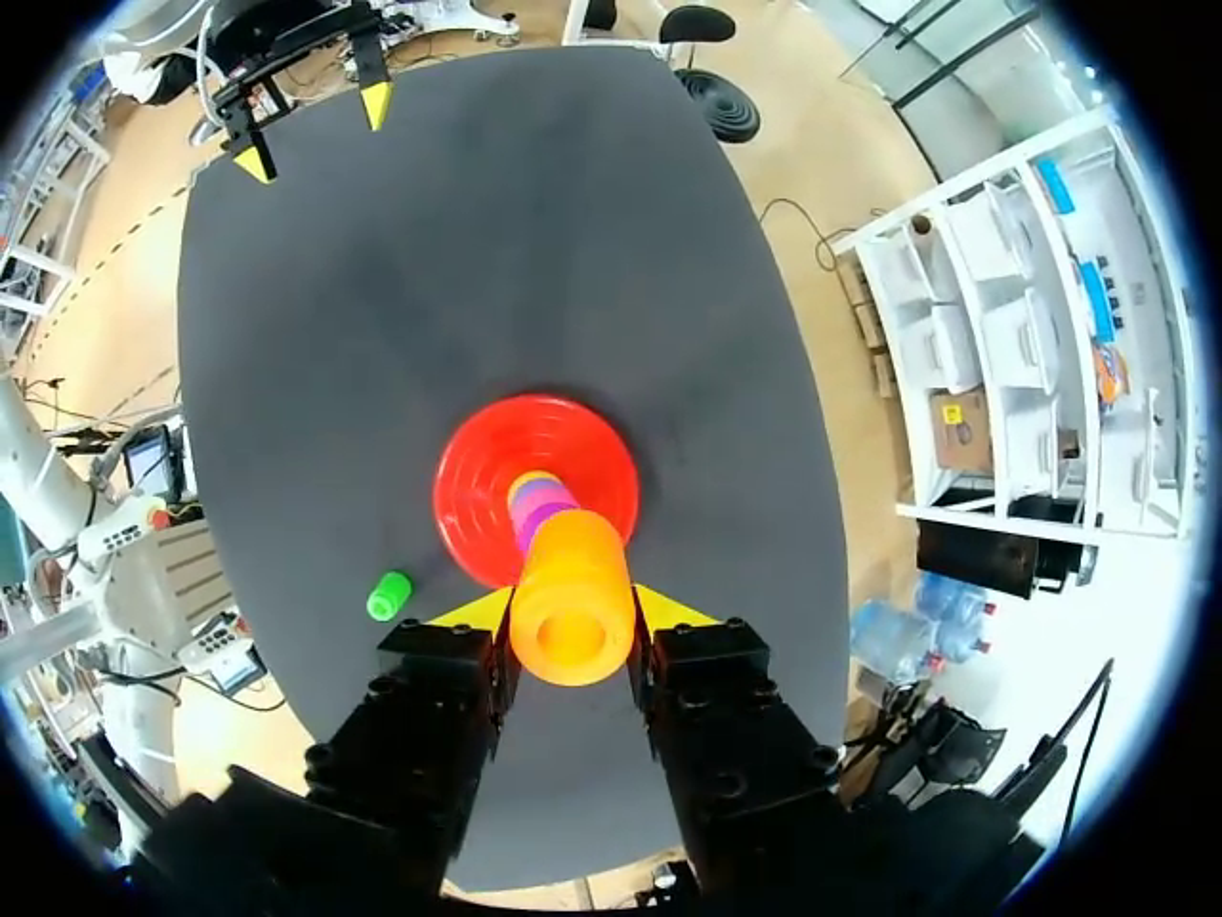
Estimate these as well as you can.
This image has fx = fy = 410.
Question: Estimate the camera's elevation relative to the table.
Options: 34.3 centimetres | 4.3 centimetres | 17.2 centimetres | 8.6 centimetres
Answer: 34.3 centimetres

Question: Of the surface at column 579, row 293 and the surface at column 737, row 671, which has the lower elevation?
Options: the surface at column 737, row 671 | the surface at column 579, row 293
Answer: the surface at column 579, row 293

